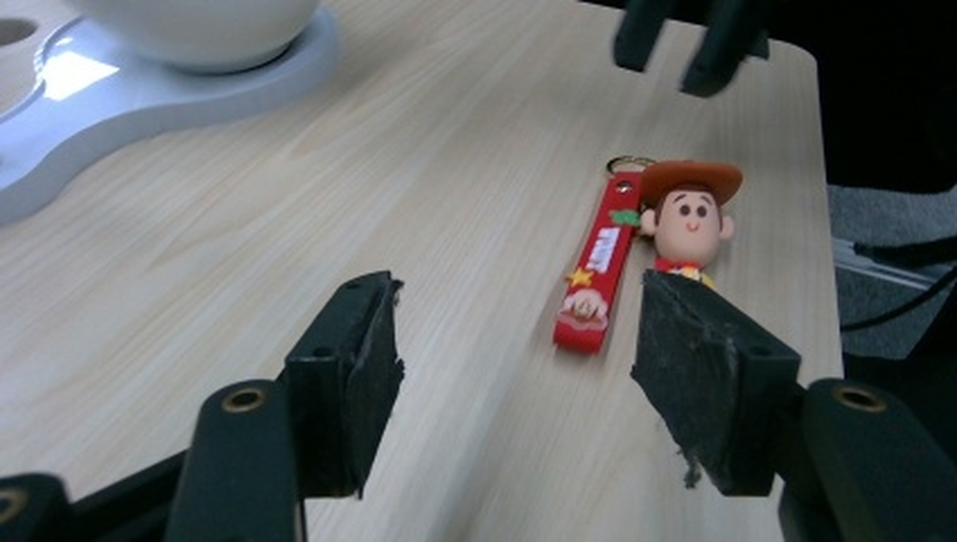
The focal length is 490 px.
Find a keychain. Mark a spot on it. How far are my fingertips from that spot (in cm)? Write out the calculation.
Where the fingertips would meet: at (520, 303), depth ≈ 11.4 cm
Keychain: at (592, 278), depth ≈ 18.2 cm
Forward = object depth - fingertip depth = 18.2 - 11.4 = 6.8 cm
Right of the fingertips ≈ 3.3 cm
Down from the fingertips ≈ -0.5 cm
Straight-line distance = √(forward² + right² + down²) = √(6.8² + 3.3² + (-0.5)²) = 7.6 cm
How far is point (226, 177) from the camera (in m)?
0.234
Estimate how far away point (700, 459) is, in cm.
8.0
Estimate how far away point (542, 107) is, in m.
0.285
